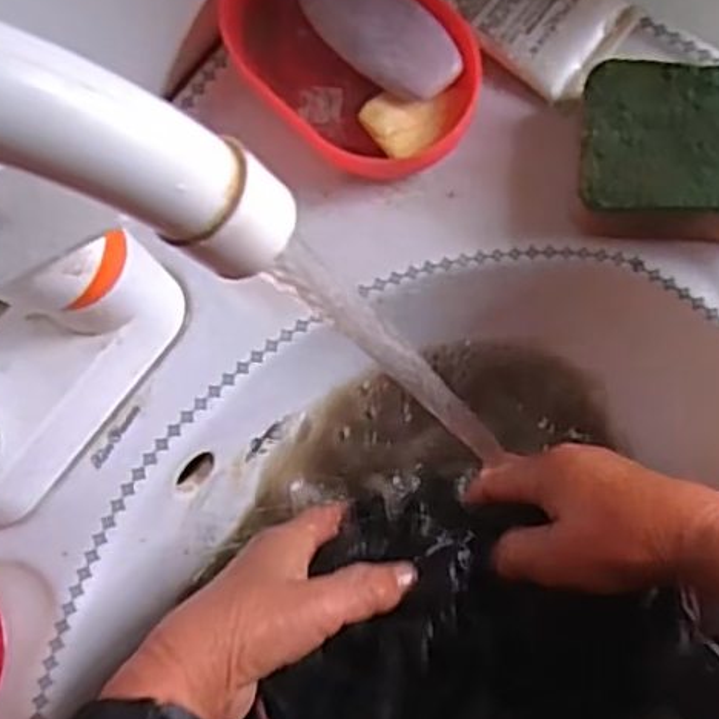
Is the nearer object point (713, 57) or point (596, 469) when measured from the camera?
point (596, 469)

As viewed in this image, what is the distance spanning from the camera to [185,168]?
0.163 m

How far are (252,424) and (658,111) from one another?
23.4cm

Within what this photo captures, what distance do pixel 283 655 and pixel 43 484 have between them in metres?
0.127

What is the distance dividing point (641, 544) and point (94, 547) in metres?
0.233

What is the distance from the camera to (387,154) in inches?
15.72

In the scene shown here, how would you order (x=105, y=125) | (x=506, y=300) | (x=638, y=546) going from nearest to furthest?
1. (x=105, y=125)
2. (x=638, y=546)
3. (x=506, y=300)

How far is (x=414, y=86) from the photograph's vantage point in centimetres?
39.1

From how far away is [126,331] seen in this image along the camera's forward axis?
1.218ft

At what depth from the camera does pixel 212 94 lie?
43.2cm

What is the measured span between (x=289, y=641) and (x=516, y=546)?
3.99 inches

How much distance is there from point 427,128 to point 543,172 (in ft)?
0.187

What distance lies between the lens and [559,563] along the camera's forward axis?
33.6 centimetres

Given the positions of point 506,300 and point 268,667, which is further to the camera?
point 506,300

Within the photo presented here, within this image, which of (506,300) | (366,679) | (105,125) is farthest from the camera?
(506,300)

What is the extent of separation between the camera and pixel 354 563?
1.221 feet

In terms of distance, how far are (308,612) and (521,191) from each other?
0.213m

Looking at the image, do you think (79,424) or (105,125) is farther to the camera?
(79,424)

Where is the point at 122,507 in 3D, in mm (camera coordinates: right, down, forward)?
(-103, 66, 387)

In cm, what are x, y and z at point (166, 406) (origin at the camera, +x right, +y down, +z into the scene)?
(-8.4, 2.2, 39.5)

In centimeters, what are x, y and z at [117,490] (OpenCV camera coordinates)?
(-10.4, 5.8, 38.7)

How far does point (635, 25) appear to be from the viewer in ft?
1.331

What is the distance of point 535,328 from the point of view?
45.6cm
